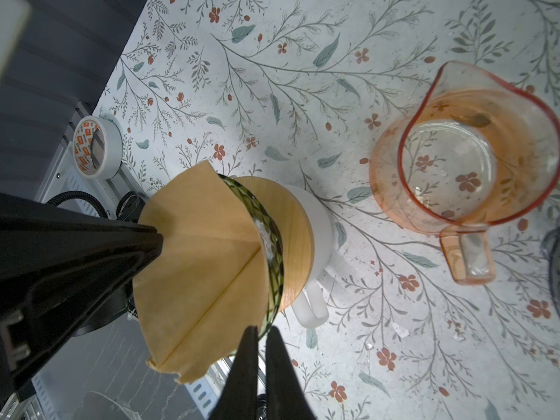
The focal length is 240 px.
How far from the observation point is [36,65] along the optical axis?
1.052 feet

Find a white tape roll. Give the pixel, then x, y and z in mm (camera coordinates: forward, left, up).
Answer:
[96,147], at (384, 321, 102)

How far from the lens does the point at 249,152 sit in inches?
11.07

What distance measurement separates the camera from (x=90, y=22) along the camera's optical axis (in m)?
0.33

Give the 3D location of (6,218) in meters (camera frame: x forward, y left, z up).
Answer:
(0.080, 0.102, -0.003)

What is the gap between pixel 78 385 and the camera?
0.41 m

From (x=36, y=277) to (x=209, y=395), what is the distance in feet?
1.03

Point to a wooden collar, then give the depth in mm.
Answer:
(296, 233), 159 mm

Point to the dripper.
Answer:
(271, 247)

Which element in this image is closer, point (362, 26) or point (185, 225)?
point (185, 225)

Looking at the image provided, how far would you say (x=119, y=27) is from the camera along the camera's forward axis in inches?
14.06

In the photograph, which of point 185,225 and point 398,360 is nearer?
point 185,225

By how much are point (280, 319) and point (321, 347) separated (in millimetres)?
51

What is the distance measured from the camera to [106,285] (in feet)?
0.38

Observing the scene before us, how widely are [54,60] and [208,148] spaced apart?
0.29 m

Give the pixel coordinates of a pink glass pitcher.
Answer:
[465, 160]

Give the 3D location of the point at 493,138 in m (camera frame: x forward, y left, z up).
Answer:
(0.207, -0.175, 0.056)

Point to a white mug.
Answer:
[320, 225]

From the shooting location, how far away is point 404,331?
9.22 inches

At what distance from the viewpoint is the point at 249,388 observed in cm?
6.4

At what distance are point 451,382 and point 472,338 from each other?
0.137 feet

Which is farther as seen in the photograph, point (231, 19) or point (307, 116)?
point (231, 19)
